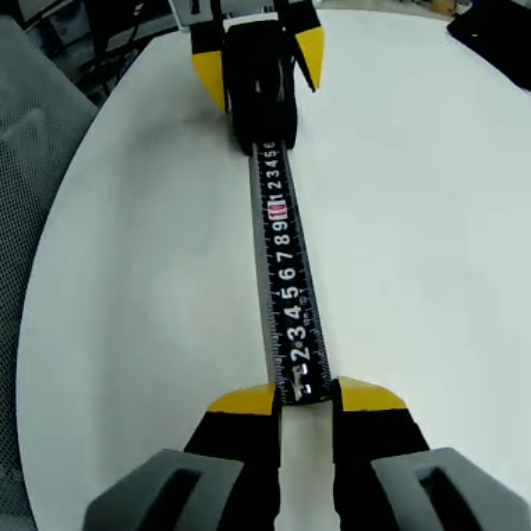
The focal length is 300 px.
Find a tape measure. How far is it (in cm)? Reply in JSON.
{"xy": [294, 337], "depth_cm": 12.6}
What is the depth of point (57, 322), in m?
0.141
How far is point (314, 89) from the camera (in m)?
0.196
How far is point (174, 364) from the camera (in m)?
0.132
